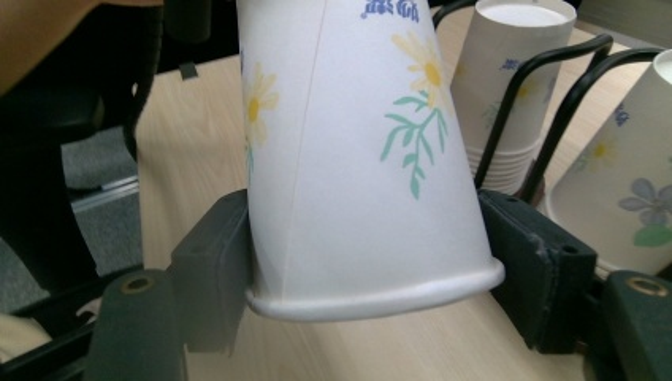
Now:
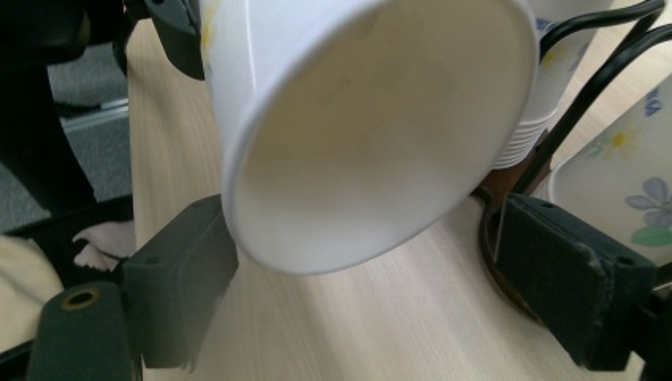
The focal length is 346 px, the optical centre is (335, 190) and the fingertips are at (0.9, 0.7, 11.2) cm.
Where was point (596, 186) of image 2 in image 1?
[589, 196]
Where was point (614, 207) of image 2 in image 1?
[610, 213]
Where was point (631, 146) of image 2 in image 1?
[612, 154]
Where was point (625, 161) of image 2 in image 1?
[609, 168]
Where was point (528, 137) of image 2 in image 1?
[518, 166]
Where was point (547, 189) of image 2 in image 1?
[546, 209]
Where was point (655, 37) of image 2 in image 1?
[611, 62]
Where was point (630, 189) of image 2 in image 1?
[620, 193]
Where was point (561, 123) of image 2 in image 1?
[544, 147]
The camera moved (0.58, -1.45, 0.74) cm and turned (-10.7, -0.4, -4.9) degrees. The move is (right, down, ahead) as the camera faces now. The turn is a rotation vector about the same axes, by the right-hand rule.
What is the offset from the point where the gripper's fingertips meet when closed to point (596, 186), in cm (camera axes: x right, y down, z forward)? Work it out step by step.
In image 1: (589, 196)
Lens distortion: small
Corrected for the turn = (589, 196) rotated by (10.7, 0.4, 4.9) degrees = (596, 153)
Shift in y = 153 - 186 = -33 px
Pixels from centre = 153 - 190 = -37 px
Depth = (focal length · move down - pixels from centre · move ahead) / shift = (346 · (-1.45) - (-37) · 0.74) / (-33) = (-501.7 - (-27.38)) / (-33) = -474.32 / (-33) = 14.4 cm
Right of the camera ≈ 11.0 cm
Down from the camera ≈ -0.1 cm
From the fingertips = (right, down, depth) - fingertips = (11.0, -0.1, 14.4) - (0.9, 0.7, 11.2) = (10.1, -0.8, 3.2) cm
Between the fingers? no
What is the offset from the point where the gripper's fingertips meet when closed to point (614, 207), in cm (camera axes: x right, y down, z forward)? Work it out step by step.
In image 1: (610, 213)
Lens distortion: small
Corrected for the turn = (610, 213) rotated by (10.7, 0.4, 4.9) degrees = (613, 172)
Shift in y = 172 - 207 = -35 px
Pixels from centre = 172 - 190 = -18 px
Depth = (focal length · move down - pixels from centre · move ahead) / shift = (346 · (-1.45) - (-18) · 0.74) / (-35) = (-501.7 - (-13.32)) / (-35) = -488.38 / (-35) = 14.0 cm
Right of the camera = (x - centre x) · depth / focal length = (614 - 335) · 14.0 / 346 = 11.3 cm
Down from the camera = (y - centre y) · depth / focal length = (207 - 190) · 14.0 / 346 = 0.7 cm
From the fingertips = (right, down, depth) - fingertips = (11.3, 0.7, 14.0) - (0.9, 0.7, 11.2) = (10.4, 0.0, 2.8) cm
Between the fingers? no
